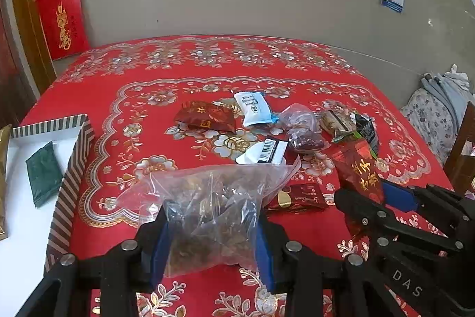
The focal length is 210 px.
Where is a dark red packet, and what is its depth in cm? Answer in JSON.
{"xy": [198, 113], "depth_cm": 26.5}
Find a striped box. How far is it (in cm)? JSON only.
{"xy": [66, 204], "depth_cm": 16.8}
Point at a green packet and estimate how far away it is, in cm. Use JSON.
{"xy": [43, 166], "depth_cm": 20.9}
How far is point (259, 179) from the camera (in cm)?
12.9
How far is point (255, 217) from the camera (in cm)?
11.7
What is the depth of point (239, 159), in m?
0.242
